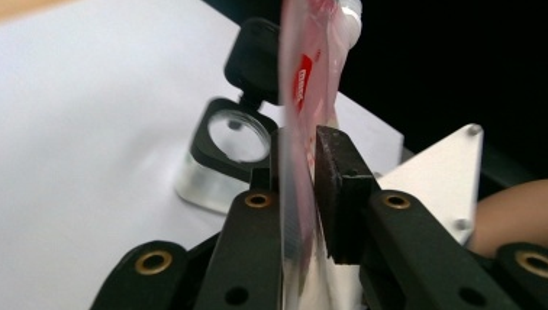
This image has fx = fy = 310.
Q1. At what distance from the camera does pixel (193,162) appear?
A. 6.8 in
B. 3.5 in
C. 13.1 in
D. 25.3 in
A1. C

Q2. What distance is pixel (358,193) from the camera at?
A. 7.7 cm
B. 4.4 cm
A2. A

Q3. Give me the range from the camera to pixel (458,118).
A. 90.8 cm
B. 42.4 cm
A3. A

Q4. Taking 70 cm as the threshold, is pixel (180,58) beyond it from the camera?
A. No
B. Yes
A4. A

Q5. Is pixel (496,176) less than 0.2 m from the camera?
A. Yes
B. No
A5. B

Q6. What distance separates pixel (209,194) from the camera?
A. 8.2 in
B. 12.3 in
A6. B

